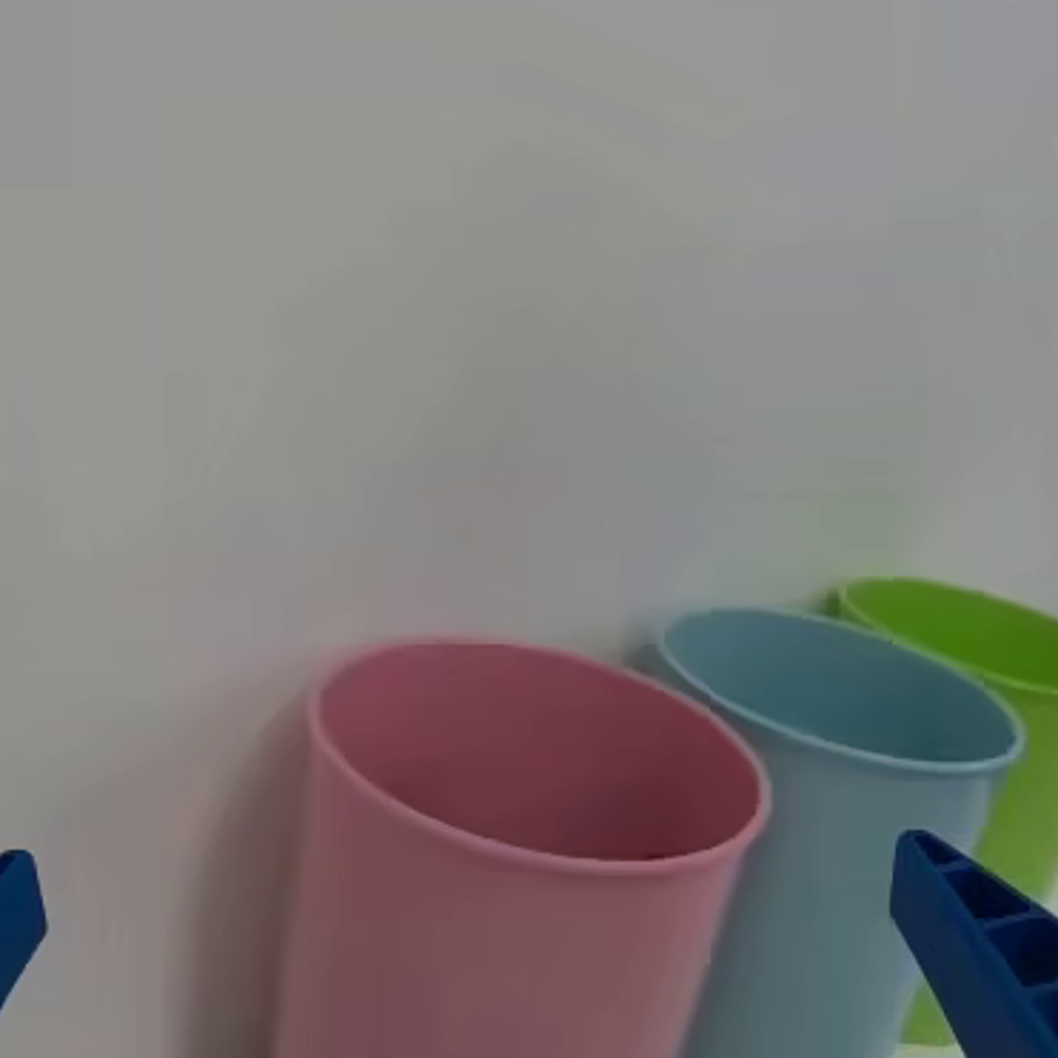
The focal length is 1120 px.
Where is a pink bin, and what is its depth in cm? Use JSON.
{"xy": [509, 982], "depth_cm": 34.4}
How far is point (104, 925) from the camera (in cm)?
42.7
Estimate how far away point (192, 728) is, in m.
0.420
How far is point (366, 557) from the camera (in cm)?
44.1
